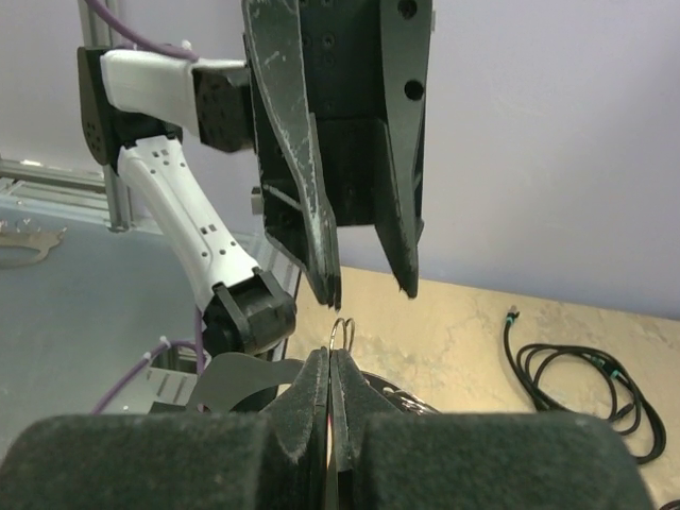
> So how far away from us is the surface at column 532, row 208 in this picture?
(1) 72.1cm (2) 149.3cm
(1) 72.1cm
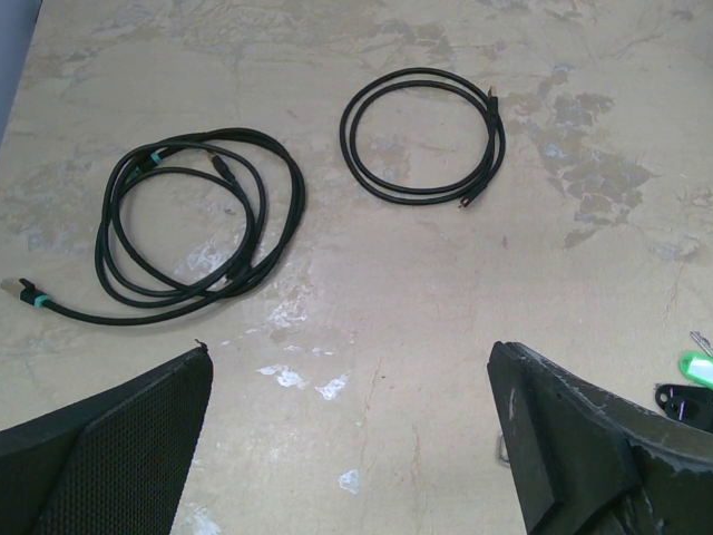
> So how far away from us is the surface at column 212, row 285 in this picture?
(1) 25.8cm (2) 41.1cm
(2) 41.1cm
